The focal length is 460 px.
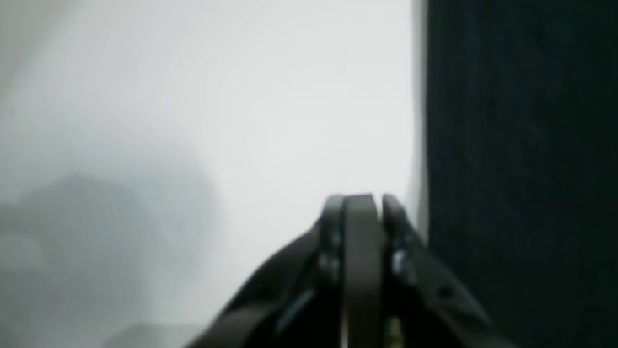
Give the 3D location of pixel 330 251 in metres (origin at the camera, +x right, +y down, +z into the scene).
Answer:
(0.005, 0.017, 0.100)

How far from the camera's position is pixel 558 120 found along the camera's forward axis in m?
0.169

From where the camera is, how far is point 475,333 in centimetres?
7.1

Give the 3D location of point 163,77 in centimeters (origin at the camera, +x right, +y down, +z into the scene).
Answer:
(-5.8, -3.8, 19.9)

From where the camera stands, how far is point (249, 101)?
7.41 inches

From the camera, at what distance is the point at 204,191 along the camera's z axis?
0.187m

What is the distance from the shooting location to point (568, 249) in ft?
0.532

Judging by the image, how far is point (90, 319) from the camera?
190 millimetres

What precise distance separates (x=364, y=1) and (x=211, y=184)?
0.304 feet

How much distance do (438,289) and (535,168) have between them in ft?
0.345

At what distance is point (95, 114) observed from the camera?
8.04 inches

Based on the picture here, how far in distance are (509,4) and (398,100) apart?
0.057 metres

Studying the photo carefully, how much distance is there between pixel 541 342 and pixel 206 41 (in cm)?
17.6

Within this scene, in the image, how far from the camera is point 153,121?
0.197 metres

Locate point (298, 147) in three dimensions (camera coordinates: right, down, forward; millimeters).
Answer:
(-3, -10, 180)

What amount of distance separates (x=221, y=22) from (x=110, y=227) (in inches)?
3.72

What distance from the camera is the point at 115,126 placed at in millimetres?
201
